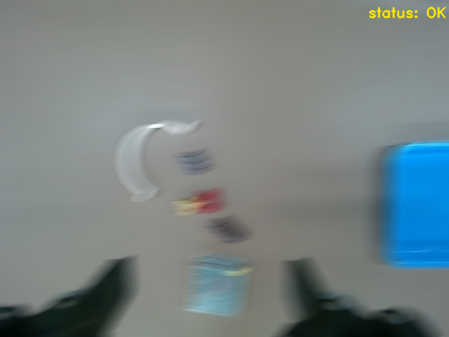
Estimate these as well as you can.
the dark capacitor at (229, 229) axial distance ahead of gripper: 42.5 cm
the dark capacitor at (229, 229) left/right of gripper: Right
